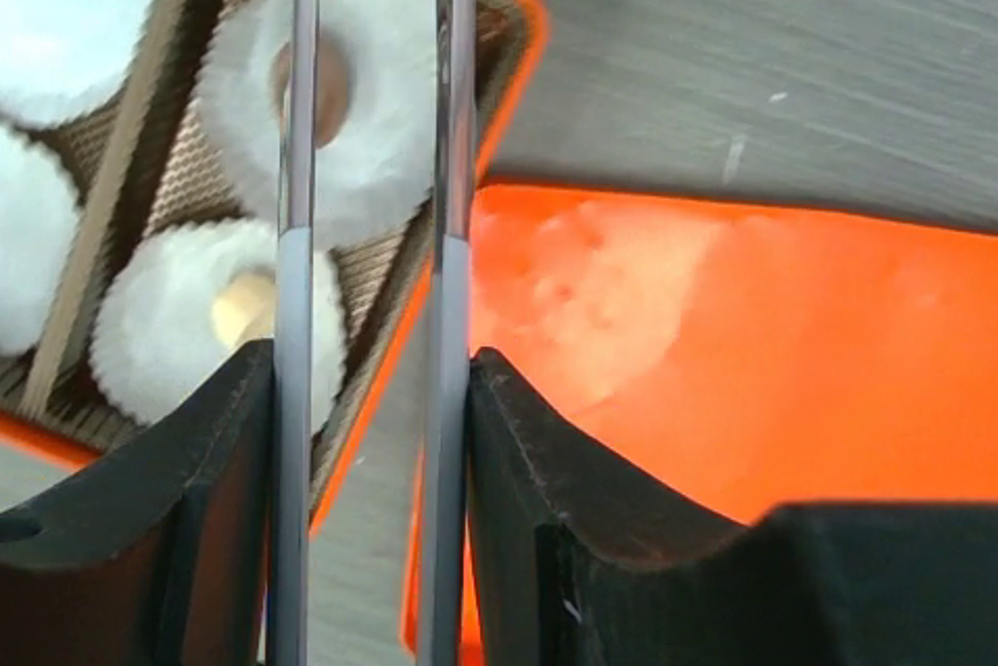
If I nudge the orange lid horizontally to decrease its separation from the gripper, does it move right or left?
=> left
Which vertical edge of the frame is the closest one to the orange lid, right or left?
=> right
